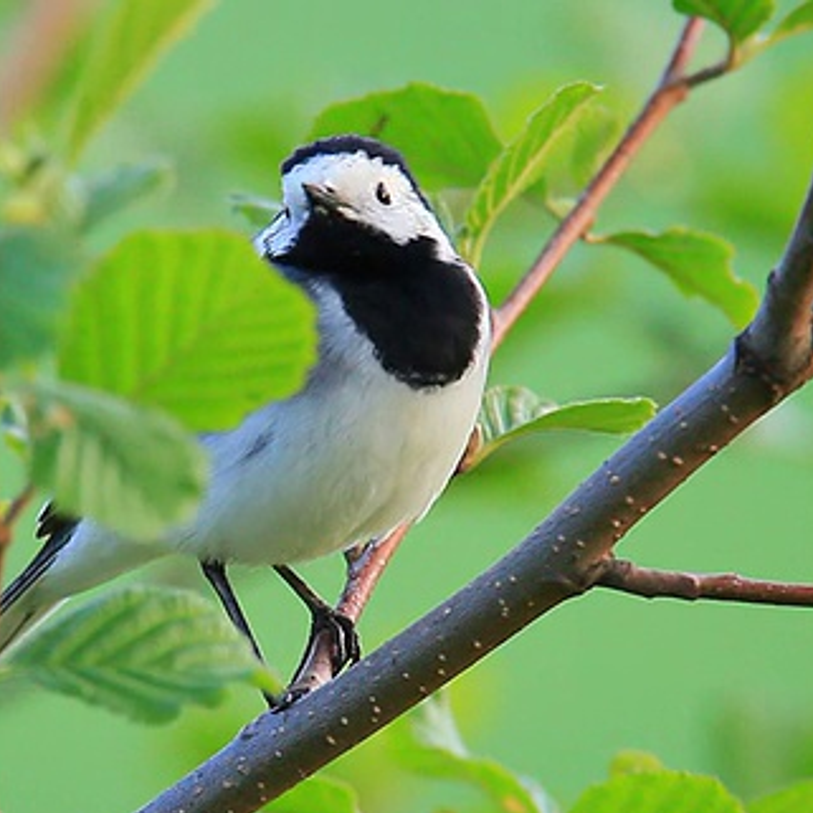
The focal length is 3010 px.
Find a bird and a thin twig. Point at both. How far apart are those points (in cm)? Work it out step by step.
Bird: at (310, 434), depth ≈ 57.1 cm
Thin twig: at (515, 307), depth ≈ 52.6 cm
Offset in the image plane ≈ 4.2 cm
Depth offset = 57.1 - 52.6 = 4.5 cm
Total distance = √(offset in the image plane² + depth offset²) = √(4.2² + 4.5²) = 6.2 cm
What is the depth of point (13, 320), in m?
0.353
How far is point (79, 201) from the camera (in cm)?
37.1
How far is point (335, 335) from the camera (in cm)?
57.7
